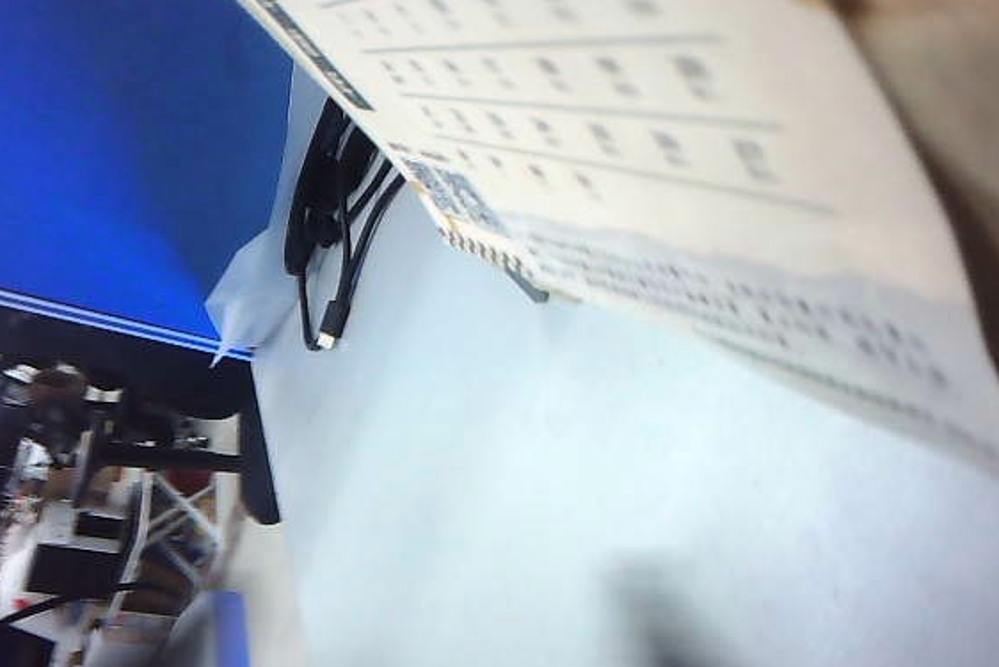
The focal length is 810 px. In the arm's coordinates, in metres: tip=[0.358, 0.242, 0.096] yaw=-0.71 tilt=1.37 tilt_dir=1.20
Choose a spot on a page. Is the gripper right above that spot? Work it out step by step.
Page: pixel (582, 36)
Spot straight below the gripper: (836, 656)
Gap right in the image ≈ 0.050 m (measured in the arm's xy plane; from this camera angle, the point appears left of the landing spot)
Gap up in the image ≈ 0.038 m
Image right, in the arm's axes = (cos(yaw), sin(yaw)) = (cos(-0.71), sin(-0.71)) = (0.758, -0.652)
Image up, in the arm's axes = (-sin(yaw), cos(yaw)) = (0.652, 0.758)
Move = gap right × image right + gap up × image up = 0.050 × (0.758, -0.652) + 0.038 × (0.652, 0.758) = (0.063, -0.004) m
Target = tip + move = (0.358, 0.242) + (0.063, -0.004) = (0.421, 0.238) m
Length of the move = √(0.063² + (-0.004)²) = 0.063 m
Lined up (within 0.02 m)? 0.063 ≥ 0.02, so no
